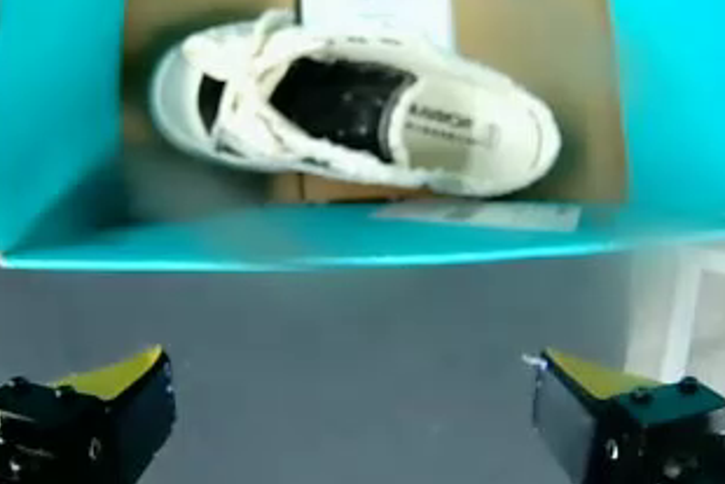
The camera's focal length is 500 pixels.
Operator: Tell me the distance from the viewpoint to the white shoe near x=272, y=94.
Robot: The white shoe near x=272, y=94 sits 28.2 cm from the camera.
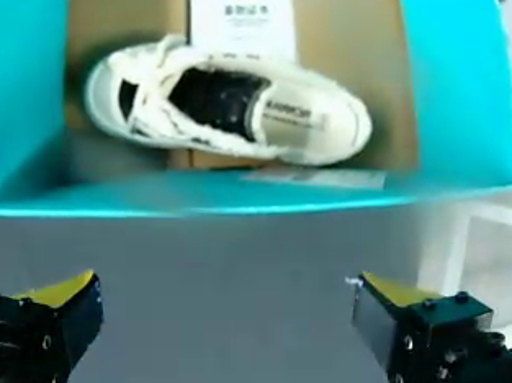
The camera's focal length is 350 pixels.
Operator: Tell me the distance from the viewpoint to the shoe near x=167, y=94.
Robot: The shoe near x=167, y=94 sits 26.6 cm from the camera.
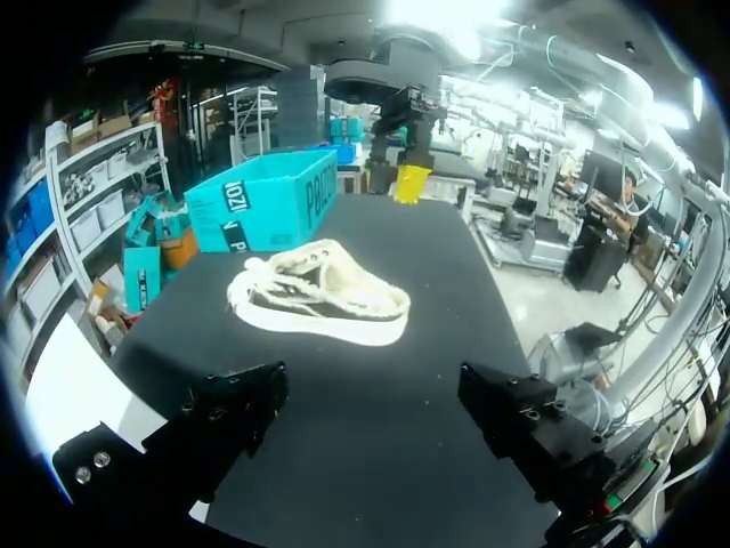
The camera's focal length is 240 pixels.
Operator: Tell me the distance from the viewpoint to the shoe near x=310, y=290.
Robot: The shoe near x=310, y=290 sits 25.4 cm from the camera.
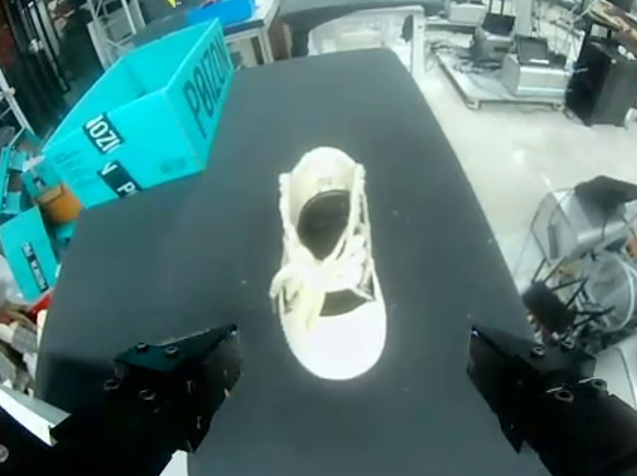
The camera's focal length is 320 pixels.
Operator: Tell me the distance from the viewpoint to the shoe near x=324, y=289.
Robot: The shoe near x=324, y=289 sits 25.1 cm from the camera.
